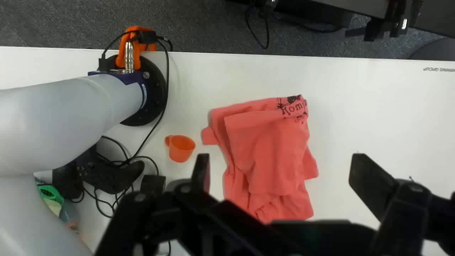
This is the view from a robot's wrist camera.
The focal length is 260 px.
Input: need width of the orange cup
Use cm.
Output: 6.1
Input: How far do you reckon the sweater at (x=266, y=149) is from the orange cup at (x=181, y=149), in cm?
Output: 19.1
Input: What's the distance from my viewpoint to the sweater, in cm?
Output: 55.5
